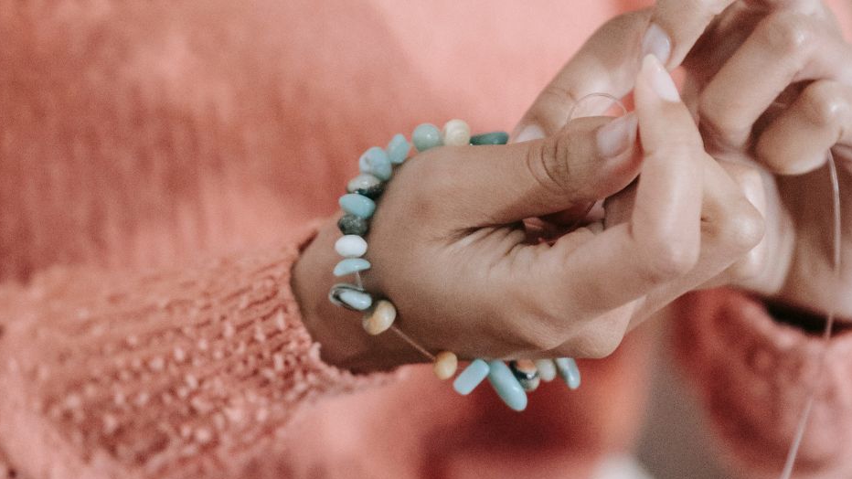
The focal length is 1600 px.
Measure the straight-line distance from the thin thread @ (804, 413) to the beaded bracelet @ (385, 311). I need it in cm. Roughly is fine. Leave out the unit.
18
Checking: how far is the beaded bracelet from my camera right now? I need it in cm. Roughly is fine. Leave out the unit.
49
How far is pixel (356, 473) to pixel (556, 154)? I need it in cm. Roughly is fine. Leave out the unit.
30
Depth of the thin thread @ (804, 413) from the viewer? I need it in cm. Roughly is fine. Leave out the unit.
57
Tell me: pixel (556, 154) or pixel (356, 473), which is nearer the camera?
pixel (556, 154)
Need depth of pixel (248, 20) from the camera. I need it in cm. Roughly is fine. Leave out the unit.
67
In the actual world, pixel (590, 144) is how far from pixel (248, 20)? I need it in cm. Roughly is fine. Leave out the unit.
26
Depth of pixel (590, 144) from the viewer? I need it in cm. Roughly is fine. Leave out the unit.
45
